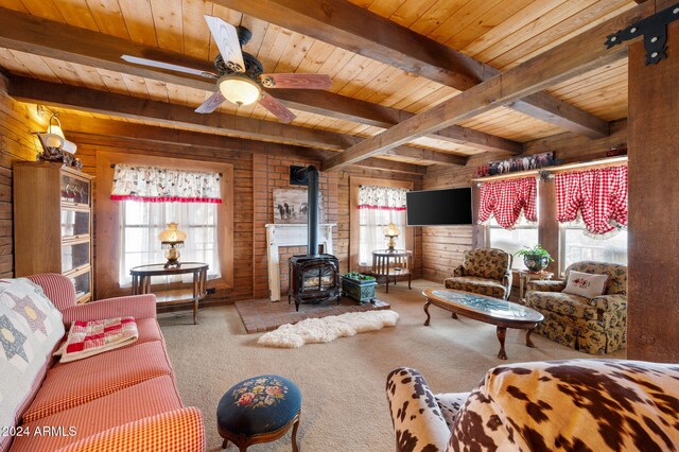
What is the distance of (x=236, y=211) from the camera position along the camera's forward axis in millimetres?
4332

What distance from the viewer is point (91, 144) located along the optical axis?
350cm

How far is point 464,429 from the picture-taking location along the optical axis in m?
0.58

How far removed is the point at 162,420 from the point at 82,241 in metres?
3.10

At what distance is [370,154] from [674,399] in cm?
347

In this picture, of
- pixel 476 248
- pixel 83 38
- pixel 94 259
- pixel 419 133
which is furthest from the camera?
pixel 476 248

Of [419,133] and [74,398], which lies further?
[419,133]

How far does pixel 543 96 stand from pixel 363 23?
211cm

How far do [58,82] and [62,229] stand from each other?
4.50ft

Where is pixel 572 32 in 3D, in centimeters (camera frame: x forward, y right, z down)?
(178, 155, -128)

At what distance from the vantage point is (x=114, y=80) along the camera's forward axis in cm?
243

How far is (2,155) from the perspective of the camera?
2.22 m

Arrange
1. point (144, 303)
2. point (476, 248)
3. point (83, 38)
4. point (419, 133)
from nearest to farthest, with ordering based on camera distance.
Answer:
point (83, 38) → point (144, 303) → point (419, 133) → point (476, 248)

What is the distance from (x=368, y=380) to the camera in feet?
7.22

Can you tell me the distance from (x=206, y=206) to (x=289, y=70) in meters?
2.70

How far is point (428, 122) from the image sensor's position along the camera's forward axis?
8.77 feet

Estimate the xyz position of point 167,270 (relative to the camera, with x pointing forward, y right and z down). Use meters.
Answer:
(3.33, -2.14, 0.55)

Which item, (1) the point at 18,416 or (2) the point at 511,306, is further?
(2) the point at 511,306

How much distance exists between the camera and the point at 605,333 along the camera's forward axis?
262 centimetres

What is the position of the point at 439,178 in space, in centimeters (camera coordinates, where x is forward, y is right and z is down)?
(576, 216, -102)

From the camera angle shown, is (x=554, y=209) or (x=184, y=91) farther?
(x=554, y=209)

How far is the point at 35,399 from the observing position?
4.10 feet

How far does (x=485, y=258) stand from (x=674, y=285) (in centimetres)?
318
